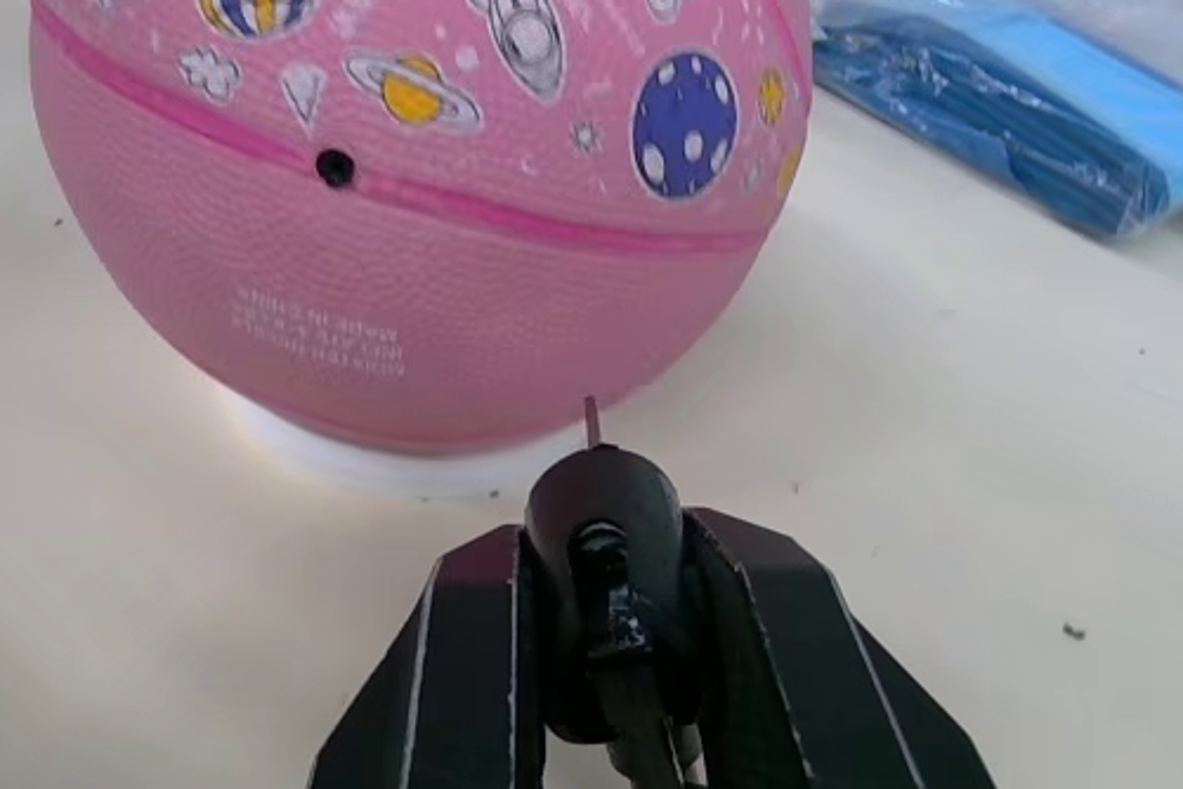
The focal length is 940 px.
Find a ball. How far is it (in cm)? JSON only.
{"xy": [430, 185], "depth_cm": 14.6}
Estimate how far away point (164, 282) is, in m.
0.169
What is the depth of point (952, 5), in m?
0.452
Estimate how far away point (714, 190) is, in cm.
16.9
